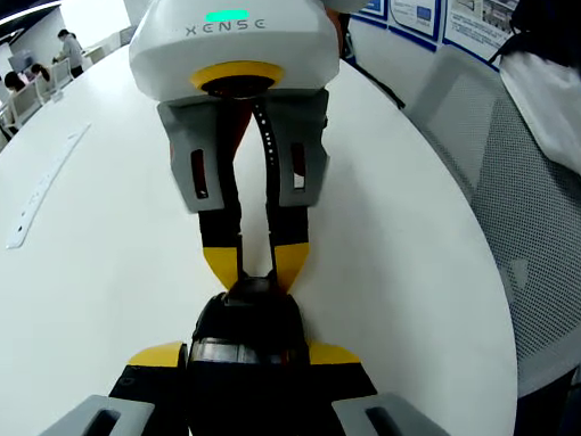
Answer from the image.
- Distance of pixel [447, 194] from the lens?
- 24.2 centimeters
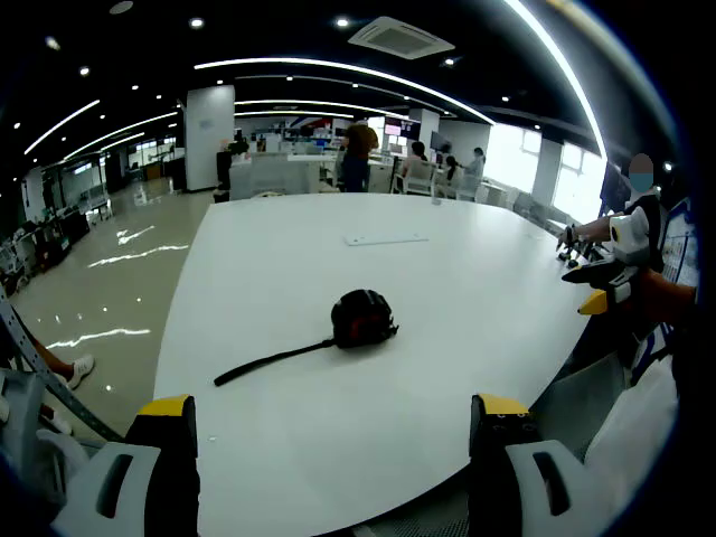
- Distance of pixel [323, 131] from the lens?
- 558.6 centimeters
